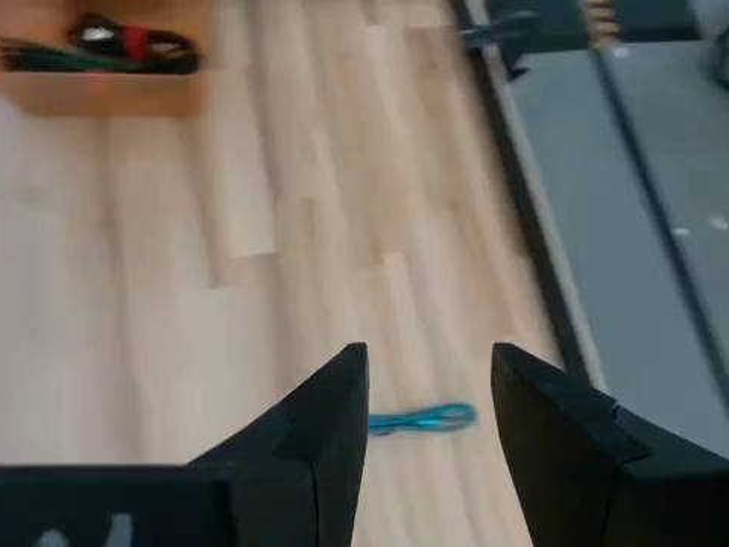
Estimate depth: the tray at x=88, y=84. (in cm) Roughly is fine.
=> 43 cm.
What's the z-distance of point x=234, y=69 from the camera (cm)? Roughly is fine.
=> 52 cm.
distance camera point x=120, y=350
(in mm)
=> 420 mm.
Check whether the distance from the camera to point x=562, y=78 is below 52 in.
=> No.
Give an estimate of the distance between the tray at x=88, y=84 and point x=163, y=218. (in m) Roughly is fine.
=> 0.12 m.
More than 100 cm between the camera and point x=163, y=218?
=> No.
